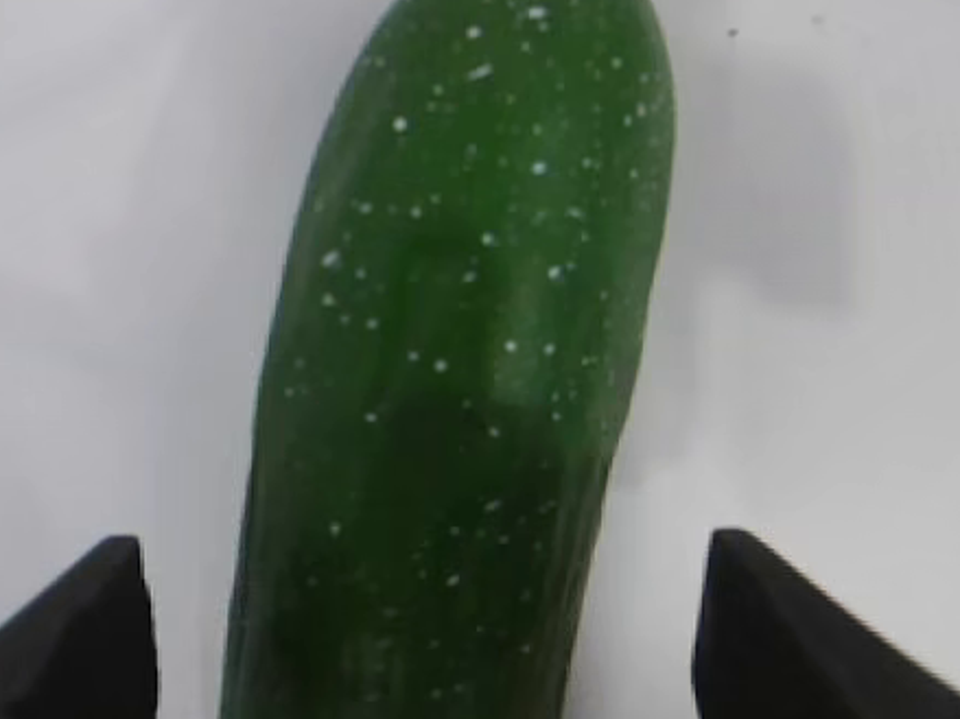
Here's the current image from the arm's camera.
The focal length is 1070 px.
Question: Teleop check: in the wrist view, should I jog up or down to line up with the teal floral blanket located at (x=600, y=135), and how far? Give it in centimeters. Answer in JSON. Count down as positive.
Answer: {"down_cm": null}

Question: Locate a cucumber and estimate the distance from the camera (centimeters). Answer in JSON.
Answer: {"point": [447, 446], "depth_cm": 11.7}

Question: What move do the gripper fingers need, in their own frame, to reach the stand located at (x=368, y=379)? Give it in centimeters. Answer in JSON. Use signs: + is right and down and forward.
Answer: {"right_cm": null, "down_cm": null, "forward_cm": null}

